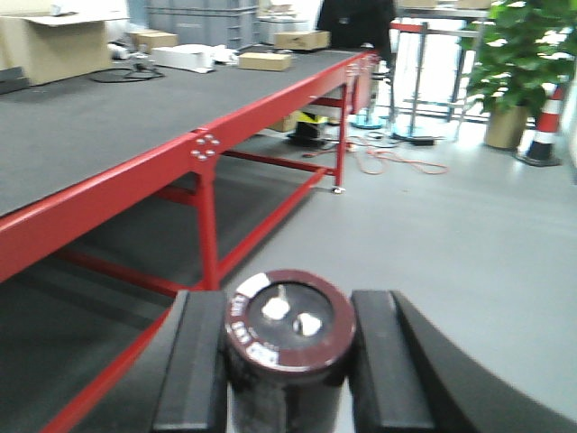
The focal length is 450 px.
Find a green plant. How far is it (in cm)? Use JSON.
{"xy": [527, 51], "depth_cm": 288.7}
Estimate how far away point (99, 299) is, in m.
1.771
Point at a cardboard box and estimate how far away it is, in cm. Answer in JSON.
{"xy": [307, 41], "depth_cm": 247.6}
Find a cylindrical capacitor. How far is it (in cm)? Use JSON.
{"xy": [289, 322], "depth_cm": 9.8}
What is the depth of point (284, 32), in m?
2.755
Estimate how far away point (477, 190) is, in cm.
261.1
